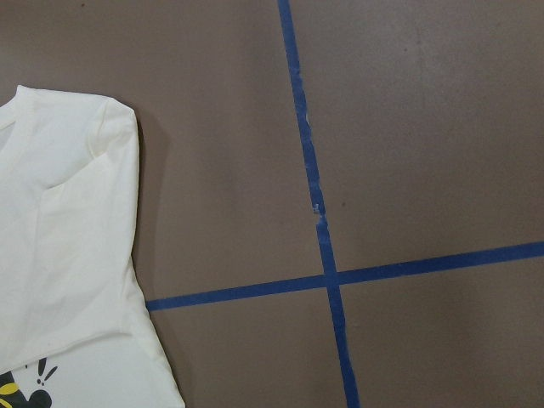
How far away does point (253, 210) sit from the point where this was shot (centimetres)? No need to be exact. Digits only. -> 34
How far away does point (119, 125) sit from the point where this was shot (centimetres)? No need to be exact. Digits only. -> 38
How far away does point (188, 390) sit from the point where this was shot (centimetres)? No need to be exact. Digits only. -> 35
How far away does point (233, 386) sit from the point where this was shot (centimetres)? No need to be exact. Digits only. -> 33
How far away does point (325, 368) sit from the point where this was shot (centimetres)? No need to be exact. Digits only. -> 31
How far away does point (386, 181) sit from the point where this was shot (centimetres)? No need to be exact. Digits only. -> 31
